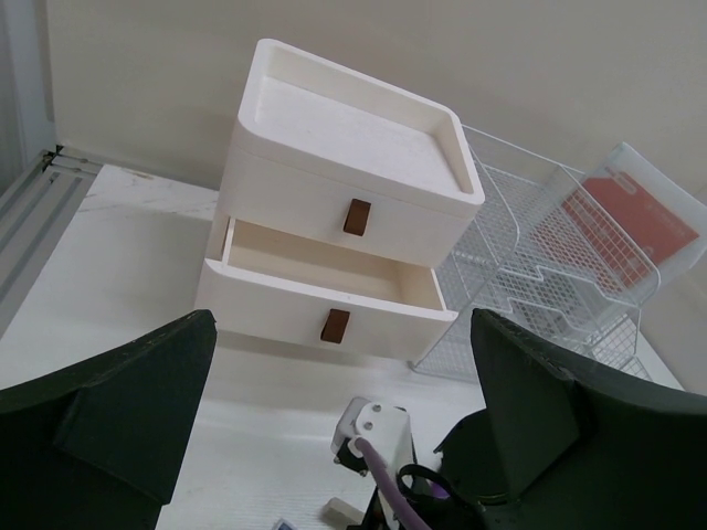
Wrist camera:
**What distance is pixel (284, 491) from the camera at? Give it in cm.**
Roughly 41.9cm.

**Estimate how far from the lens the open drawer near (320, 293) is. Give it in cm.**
41.1cm.

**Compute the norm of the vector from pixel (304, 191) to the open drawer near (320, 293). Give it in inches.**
Close to 4.0in.

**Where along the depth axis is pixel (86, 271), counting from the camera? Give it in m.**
0.515m from the camera.

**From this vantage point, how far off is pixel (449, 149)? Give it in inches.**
Pixel (449, 149) sits about 21.3in away.

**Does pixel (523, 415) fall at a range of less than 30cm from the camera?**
yes

